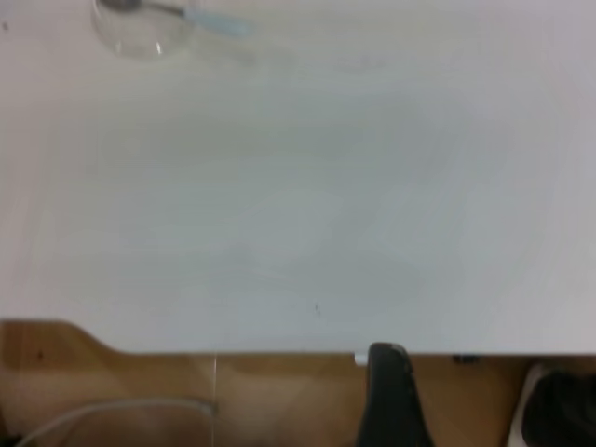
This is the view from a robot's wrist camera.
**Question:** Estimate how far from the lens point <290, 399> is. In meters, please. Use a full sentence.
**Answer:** The distance between the lens and point <290, 399> is 0.710 m.

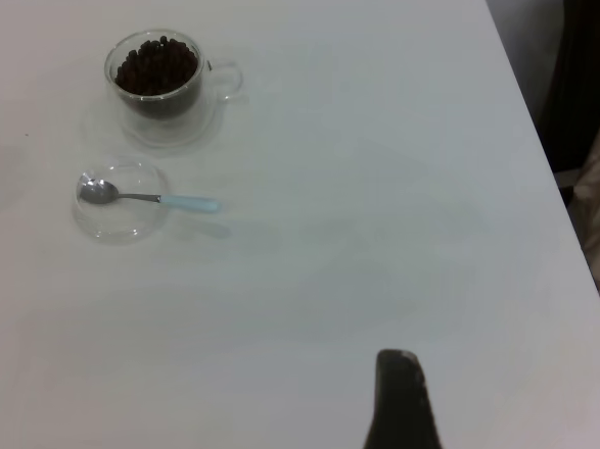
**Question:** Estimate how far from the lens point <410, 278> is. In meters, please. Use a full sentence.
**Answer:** The distance between the lens and point <410, 278> is 0.518 m.

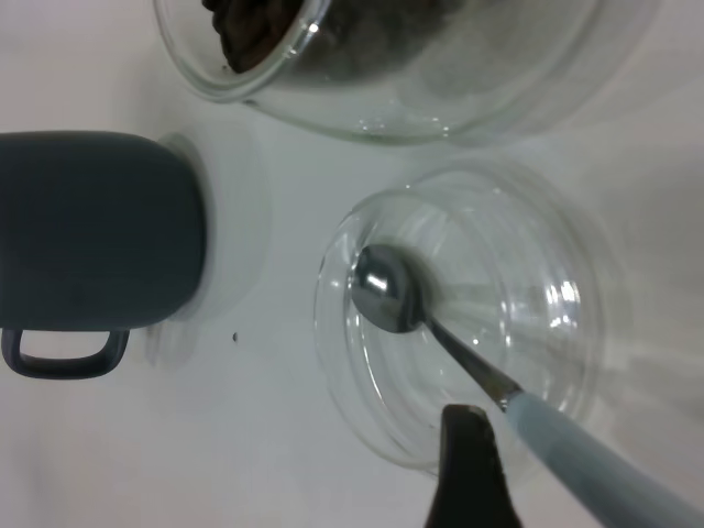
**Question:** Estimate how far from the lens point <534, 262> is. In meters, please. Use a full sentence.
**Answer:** The distance between the lens and point <534, 262> is 0.169 m.

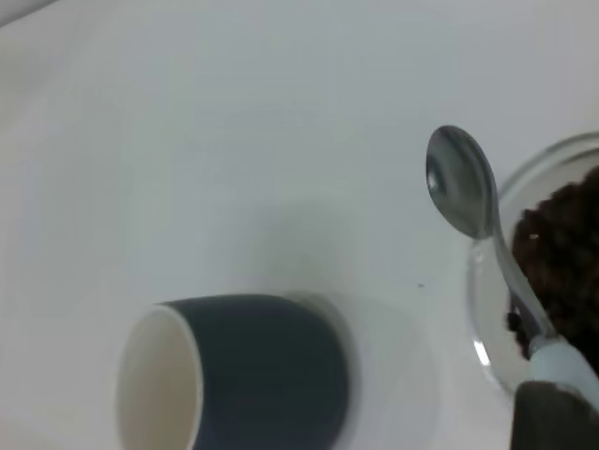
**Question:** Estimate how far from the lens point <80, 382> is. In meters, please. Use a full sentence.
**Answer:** The distance between the lens and point <80, 382> is 0.614 m.

